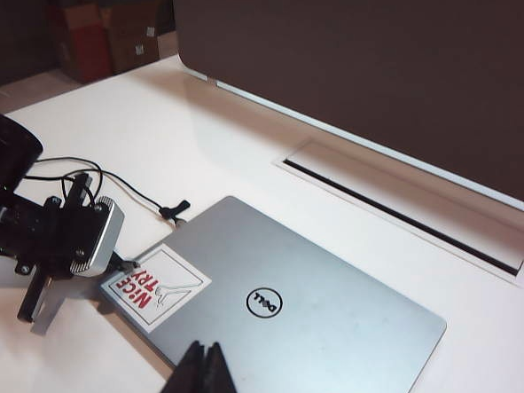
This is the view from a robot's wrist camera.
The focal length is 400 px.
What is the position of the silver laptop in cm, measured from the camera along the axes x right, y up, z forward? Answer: 6.6, -13.4, 42.3
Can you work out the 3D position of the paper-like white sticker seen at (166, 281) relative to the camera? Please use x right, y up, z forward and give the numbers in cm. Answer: -9.2, -9.2, 46.9
